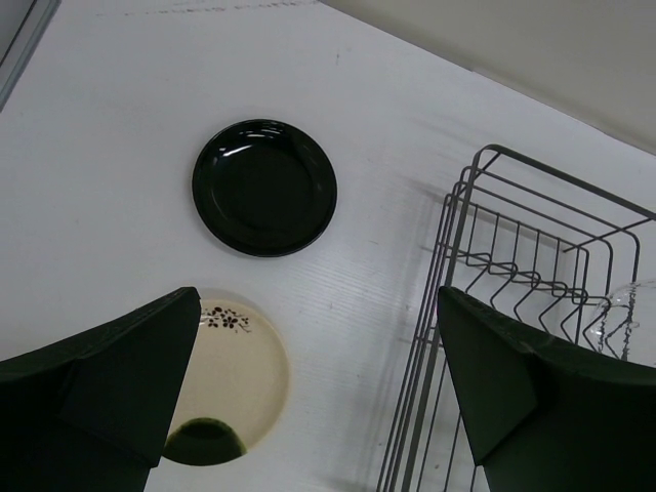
(1) how far away is the cream-tan plate @ column 232, row 379 from the point at column 117, row 163
(Unit: inches) Reply in plain English.
Solution: From the point at column 117, row 163 to the cream-tan plate @ column 232, row 379 it is 9.7 inches.
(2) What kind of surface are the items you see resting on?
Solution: A flat white surface
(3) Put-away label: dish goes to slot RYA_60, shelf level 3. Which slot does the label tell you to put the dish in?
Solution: The label says the dish goes to slot RYA_60.
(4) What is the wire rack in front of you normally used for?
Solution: It is normally used for holding dishes, often while they dry.
(5) Say whether the point at column 117, row 163 sits closer to the lens than the point at column 607, row 379 does.
Solution: No
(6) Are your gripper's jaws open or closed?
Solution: Open
(7) When you look at this picture and think about how far things are from the camera, which would you say is nearer, the rack @ column 492, row 265 or the point at column 191, row 138? Reply in plain English.
Solution: Looking at the rack @ column 492, row 265 and the point at column 191, row 138, the camera sits closer to the point at column 191, row 138.
